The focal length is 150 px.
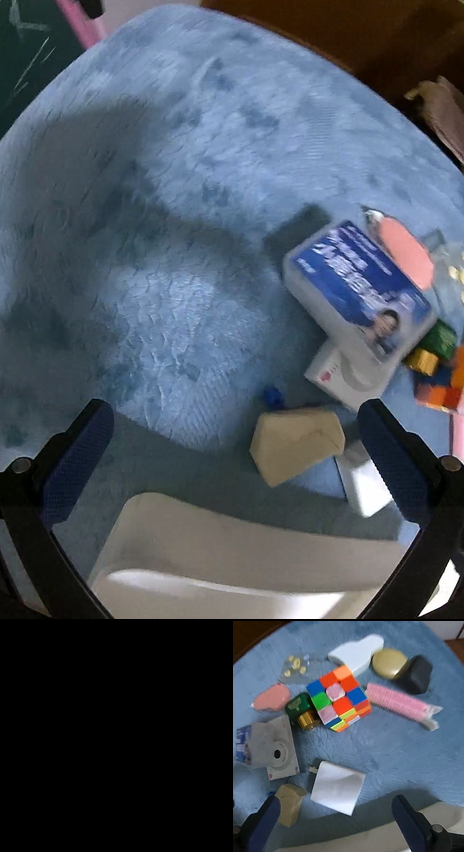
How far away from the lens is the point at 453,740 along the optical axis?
7.07 inches

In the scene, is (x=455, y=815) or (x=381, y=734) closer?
(x=455, y=815)

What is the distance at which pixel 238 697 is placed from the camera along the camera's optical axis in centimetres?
24.8

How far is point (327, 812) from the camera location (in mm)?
192

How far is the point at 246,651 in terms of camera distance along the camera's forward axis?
0.935 metres

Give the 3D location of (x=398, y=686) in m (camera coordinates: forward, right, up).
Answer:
(0.203, 0.071, 0.072)

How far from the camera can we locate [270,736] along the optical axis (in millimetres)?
180

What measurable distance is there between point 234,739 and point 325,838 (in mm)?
242

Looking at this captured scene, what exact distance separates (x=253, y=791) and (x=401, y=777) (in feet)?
0.781

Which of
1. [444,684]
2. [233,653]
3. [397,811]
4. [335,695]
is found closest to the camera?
[397,811]

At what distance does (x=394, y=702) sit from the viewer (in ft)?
0.594

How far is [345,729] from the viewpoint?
20.5 cm

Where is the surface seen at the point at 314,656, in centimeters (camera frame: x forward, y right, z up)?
(23.1, -5.4, 13.7)

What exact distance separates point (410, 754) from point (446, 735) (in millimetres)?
62

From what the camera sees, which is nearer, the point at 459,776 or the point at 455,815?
the point at 455,815

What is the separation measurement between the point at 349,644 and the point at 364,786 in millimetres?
206

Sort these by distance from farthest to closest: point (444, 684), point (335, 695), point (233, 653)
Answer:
point (233, 653) > point (444, 684) > point (335, 695)

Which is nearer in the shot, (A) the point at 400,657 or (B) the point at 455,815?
(B) the point at 455,815

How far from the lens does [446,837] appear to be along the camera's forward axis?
0.056 meters

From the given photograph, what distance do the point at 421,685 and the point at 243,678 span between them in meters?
0.325

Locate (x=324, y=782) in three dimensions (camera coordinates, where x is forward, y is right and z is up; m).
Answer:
(0.172, -0.028, -0.054)

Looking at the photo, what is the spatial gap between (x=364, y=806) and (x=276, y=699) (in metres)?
0.203

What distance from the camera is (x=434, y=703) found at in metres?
0.191
